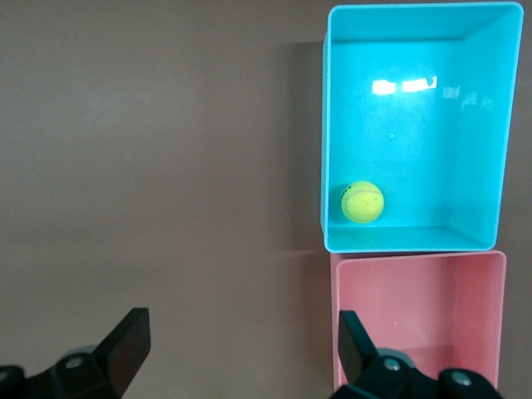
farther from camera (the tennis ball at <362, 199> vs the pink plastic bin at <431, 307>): pink plastic bin
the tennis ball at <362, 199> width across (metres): 0.06
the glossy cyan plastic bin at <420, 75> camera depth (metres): 0.50
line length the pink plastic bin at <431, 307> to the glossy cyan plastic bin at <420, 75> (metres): 0.40
